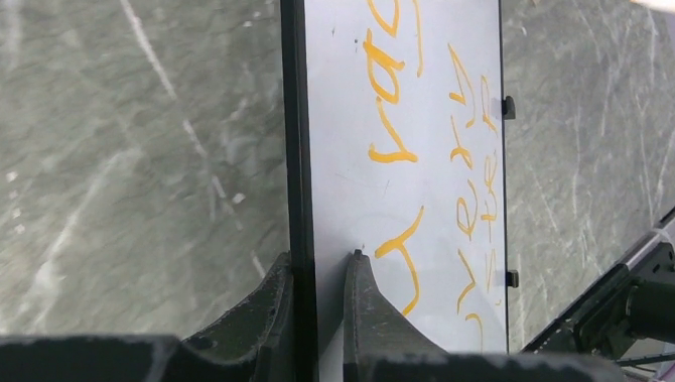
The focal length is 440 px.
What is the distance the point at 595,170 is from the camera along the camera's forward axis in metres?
0.48

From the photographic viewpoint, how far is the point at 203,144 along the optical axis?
0.29 metres

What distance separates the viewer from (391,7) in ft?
0.60

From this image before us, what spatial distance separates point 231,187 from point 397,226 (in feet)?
0.50

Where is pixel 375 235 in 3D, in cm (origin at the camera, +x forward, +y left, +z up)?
(16.6, -1.5, -1.7)

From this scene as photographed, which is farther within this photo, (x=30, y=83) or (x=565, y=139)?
(x=565, y=139)

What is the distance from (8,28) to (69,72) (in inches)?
1.38

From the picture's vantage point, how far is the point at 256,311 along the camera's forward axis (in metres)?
0.09

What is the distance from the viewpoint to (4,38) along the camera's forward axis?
0.25 metres

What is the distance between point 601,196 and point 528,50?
186mm

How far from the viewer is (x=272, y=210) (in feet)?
1.02

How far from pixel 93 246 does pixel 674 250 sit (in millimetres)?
645

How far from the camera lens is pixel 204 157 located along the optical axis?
292mm

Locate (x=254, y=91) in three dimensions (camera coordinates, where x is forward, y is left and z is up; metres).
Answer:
(0.310, 0.058, 0.070)

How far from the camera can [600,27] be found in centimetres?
49.1

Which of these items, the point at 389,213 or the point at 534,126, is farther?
the point at 534,126

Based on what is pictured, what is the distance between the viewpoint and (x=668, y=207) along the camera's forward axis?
21.33 inches

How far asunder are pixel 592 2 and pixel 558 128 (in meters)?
0.16

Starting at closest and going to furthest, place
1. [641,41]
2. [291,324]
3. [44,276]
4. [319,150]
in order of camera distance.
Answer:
1. [291,324]
2. [319,150]
3. [44,276]
4. [641,41]

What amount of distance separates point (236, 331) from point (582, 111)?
1.628ft

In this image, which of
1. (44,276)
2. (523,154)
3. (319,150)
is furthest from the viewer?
(523,154)

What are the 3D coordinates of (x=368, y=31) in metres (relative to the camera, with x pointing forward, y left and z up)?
(0.167, -0.012, 0.060)

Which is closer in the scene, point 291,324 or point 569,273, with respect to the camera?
point 291,324
